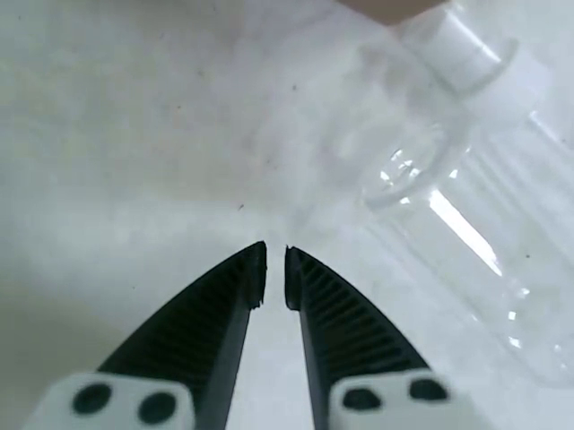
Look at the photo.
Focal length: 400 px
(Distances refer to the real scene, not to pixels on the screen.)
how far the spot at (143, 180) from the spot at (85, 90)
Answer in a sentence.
Taking depth into account, the spot at (143, 180) and the spot at (85, 90) are 3.5 centimeters apart.
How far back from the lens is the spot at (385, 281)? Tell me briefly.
The depth at the spot at (385, 281) is 16.2 centimeters.
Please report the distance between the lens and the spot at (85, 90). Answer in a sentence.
In camera coordinates, the spot at (85, 90) has a depth of 13.6 centimeters.
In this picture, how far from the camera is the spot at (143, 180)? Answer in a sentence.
From the viewpoint of this photo, the spot at (143, 180) is 14.5 centimeters away.
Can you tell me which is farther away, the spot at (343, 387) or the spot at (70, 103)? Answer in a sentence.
Of the spot at (343, 387) and the spot at (70, 103), the one with the larger depth is the spot at (70, 103).
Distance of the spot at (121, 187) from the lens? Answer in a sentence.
The range from the camera to the spot at (121, 187) is 14.5 centimeters.
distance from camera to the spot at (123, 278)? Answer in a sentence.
From where the picture was taken, the spot at (123, 278) is about 15.3 centimeters away.
